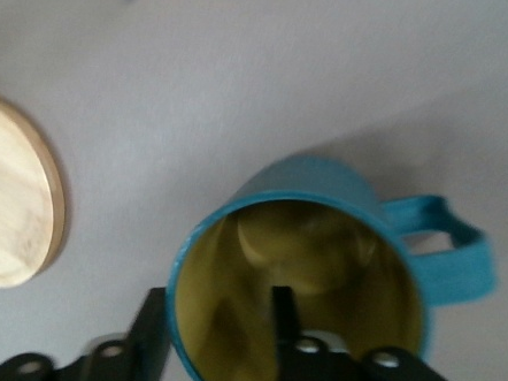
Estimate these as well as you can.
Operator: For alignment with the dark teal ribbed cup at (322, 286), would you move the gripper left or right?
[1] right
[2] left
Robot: [1] right
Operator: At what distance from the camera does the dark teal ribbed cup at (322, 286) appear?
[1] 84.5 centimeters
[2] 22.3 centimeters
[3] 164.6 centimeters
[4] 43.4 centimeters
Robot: [2] 22.3 centimeters
